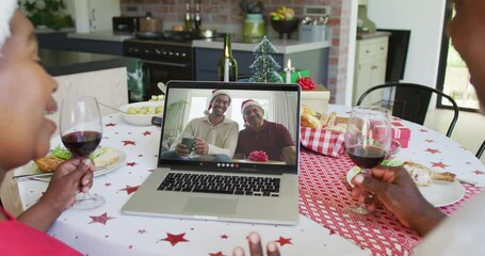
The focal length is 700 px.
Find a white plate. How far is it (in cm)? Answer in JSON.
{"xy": [430, 191], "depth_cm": 156.6}
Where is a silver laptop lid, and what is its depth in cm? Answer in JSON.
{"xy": [246, 147], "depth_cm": 163.7}
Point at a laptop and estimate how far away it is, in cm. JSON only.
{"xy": [243, 169], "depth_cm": 162.9}
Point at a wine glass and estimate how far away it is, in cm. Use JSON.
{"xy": [81, 138], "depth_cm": 153.7}
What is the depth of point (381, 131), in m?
1.524
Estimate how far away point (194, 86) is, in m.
1.692
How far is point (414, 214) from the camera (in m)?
1.381
